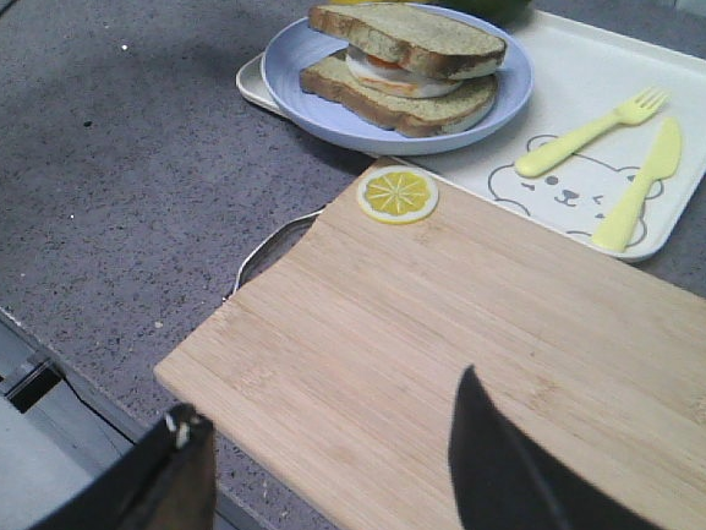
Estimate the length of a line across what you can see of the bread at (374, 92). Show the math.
True size ≈ 15.8 cm
Opposite edges: (299, 79), (487, 112)
Size in pixels = √((487 − 299)² + (112 − 79)²) = 191 px
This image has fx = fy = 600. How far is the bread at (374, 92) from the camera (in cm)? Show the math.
Distance from the camera = focal length × true size ÷ size in pixels = 600 × 15.8 ÷ 191 = 49.6 cm
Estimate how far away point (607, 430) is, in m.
0.32
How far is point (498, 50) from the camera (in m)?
0.47
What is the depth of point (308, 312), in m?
0.37
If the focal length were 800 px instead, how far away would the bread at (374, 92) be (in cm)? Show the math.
Distance from the camera = focal length × true size ÷ size in pixels = 800 × 15.8 ÷ 191 = 66.2 cm
